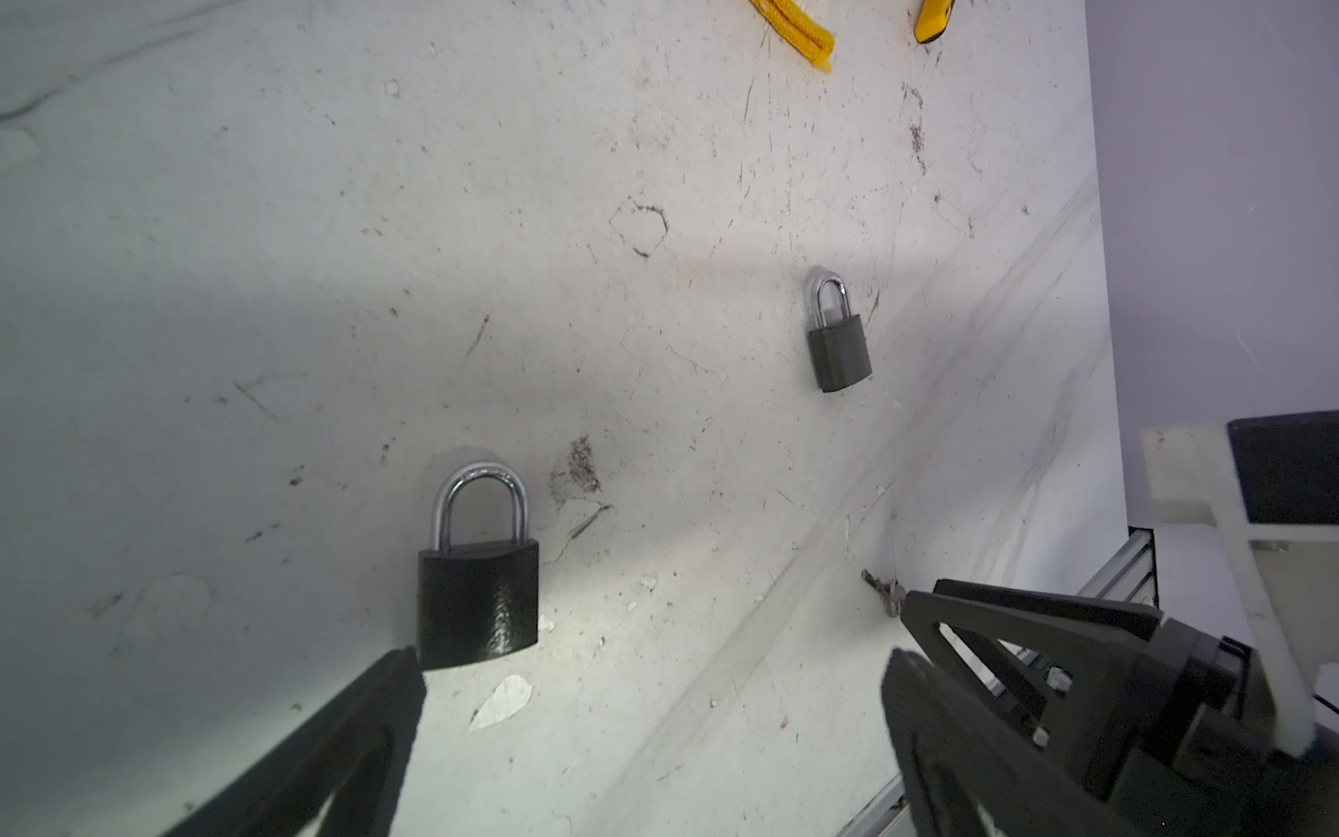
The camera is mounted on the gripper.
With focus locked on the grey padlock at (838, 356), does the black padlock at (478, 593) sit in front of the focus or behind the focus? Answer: In front of the focus
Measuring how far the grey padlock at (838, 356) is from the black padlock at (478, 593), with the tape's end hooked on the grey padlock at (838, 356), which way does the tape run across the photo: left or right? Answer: Left
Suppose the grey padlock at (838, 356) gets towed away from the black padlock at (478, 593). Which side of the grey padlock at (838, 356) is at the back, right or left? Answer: Left
